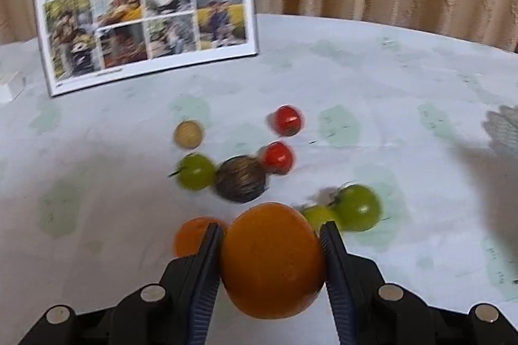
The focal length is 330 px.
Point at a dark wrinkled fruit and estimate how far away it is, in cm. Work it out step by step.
Location: (241, 177)
Endpoints: (215, 179), (265, 179)
Size in pixels = 265 - 215 = 50 px
Physical size ≈ 3.8 cm
Distance = focal length × physical size / size in pixels = 330 × 3.8 / 50 = 25.1 cm
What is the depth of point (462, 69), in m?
0.460
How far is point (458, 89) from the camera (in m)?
0.409
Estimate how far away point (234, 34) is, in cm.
42.3
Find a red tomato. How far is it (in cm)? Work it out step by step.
Location: (279, 158)
Endpoints: (276, 173), (281, 142)
Size in pixels = √((281 - 276)² + (173 - 142)²) = 31 px
Physical size ≈ 2.6 cm
Distance = focal length × physical size / size in pixels = 330 × 2.6 / 31 = 27.7 cm
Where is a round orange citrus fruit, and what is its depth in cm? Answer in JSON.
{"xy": [270, 261], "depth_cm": 9.6}
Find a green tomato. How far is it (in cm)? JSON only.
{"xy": [356, 203], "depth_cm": 21.6}
